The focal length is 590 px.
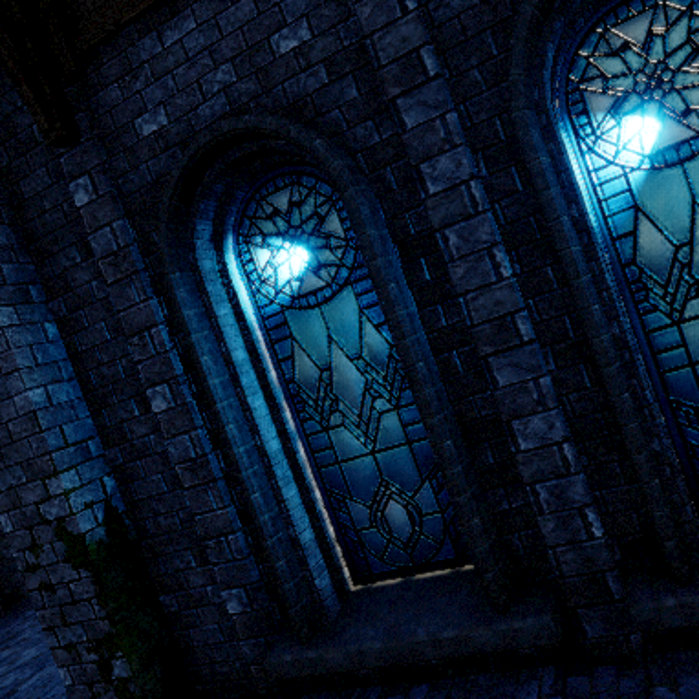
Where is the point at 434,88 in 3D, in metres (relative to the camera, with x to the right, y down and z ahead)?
(0.60, -1.81, 3.97)

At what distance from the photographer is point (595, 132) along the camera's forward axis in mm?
3991

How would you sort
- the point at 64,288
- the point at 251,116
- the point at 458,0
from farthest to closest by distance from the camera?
the point at 64,288 → the point at 251,116 → the point at 458,0

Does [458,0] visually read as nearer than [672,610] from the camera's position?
No

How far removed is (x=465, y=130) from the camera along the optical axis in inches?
157

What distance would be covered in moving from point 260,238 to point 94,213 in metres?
1.47

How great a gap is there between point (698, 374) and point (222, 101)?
13.7 feet

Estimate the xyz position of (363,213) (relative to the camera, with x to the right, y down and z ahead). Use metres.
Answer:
(0.11, -0.97, 4.13)

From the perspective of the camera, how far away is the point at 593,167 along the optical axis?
159 inches

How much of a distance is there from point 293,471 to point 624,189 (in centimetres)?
361

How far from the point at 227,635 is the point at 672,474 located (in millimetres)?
4196

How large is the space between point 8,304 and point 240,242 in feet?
6.98

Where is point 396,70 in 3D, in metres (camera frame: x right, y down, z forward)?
(0.34, -1.97, 4.06)

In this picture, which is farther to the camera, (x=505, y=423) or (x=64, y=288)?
(x=64, y=288)

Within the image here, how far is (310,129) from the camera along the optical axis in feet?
14.1

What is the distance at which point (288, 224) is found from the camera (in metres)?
5.13

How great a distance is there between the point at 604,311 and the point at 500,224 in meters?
0.93

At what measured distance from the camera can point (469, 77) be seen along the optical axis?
3.92 m

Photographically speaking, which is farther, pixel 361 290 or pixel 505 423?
pixel 361 290

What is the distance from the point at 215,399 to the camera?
193 inches

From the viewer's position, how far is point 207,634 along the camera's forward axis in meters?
5.74

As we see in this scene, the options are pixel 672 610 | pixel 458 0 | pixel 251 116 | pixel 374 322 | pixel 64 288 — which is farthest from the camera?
pixel 64 288

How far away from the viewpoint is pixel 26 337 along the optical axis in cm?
558
